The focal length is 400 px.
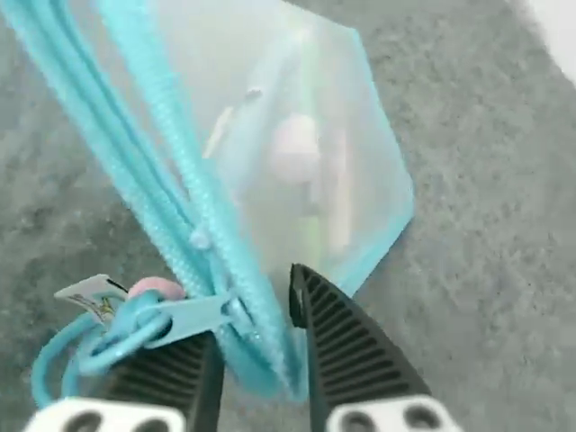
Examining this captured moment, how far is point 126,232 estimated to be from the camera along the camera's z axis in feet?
0.697

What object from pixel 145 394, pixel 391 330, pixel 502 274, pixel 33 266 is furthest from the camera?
pixel 502 274

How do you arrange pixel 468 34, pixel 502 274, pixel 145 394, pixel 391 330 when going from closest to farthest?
pixel 145 394 < pixel 391 330 < pixel 502 274 < pixel 468 34

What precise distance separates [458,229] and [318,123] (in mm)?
114

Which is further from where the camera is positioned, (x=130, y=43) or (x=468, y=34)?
(x=468, y=34)

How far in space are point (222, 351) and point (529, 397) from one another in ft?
0.769

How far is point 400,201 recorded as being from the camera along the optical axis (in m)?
0.246

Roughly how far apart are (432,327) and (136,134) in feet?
0.699

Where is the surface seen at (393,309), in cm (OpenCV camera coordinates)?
(5.8, 5.5, 24.2)

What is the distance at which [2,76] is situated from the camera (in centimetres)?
21.0

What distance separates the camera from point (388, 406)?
0.251ft

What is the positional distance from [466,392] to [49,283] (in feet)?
0.779

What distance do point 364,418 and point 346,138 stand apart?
0.605 ft

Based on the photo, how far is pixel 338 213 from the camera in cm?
22.5

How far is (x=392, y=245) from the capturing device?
25.1cm

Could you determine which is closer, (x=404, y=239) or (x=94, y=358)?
(x=94, y=358)

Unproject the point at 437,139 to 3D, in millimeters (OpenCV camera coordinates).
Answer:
(94, -51, 270)

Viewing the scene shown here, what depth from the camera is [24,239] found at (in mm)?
200

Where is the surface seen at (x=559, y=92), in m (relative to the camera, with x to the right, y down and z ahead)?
(0.196, -0.093, 0.304)

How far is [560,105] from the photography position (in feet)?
0.988

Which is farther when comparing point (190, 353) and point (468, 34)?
point (468, 34)

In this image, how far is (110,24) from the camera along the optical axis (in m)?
0.083

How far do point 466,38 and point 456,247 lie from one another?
15.3 centimetres
